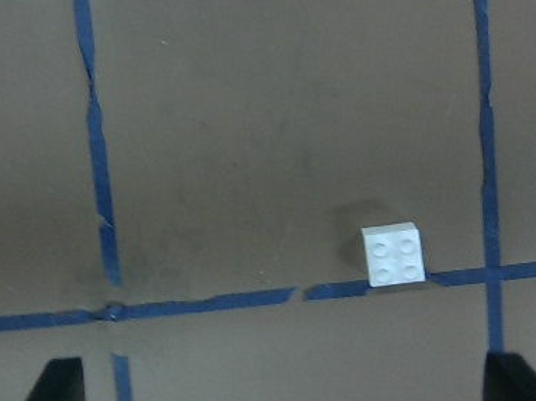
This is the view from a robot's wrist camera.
Prompt: I want to know the distance between the gripper fingertips and the small block. Report lengths in millimeters. No need to be exact. Just the number.
Response: 240

